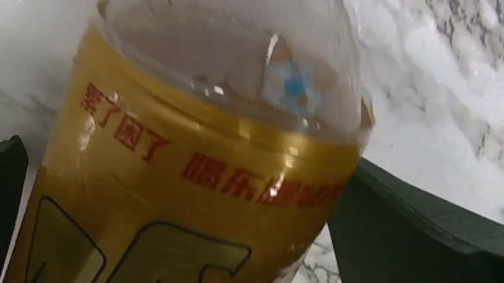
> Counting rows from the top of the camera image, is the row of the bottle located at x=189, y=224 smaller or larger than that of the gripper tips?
Larger
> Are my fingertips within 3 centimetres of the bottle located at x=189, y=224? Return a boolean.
False
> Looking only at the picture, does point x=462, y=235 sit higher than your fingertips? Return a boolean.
False
